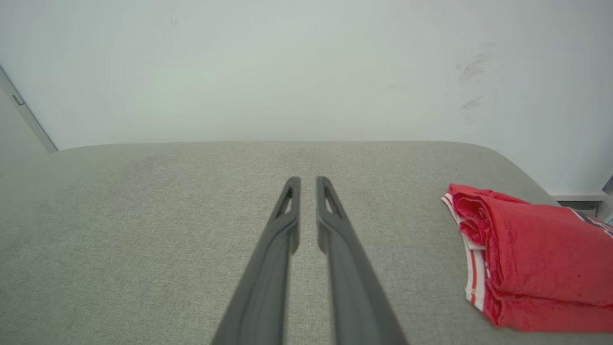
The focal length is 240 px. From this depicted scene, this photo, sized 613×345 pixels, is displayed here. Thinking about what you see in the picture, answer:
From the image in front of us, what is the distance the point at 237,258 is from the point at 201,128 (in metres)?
0.58

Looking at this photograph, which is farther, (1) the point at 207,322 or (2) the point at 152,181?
(2) the point at 152,181

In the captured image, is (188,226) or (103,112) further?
(103,112)

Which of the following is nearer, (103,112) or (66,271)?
(66,271)

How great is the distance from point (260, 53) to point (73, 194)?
490mm

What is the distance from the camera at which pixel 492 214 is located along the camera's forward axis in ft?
0.79

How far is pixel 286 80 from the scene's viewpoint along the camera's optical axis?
626 mm

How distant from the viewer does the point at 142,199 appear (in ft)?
1.18

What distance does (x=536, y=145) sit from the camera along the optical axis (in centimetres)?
64.5

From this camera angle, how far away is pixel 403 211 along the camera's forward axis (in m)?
0.31

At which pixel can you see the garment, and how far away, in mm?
(536,258), 209 mm

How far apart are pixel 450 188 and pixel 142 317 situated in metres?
0.41

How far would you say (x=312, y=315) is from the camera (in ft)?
0.71

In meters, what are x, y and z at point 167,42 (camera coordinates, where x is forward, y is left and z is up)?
(0.604, 0.362, 0.334)

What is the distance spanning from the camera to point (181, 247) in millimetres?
280

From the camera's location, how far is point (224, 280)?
244mm

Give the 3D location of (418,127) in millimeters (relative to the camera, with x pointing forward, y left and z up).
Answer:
(657, -318, 118)

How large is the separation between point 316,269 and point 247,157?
0.908 feet
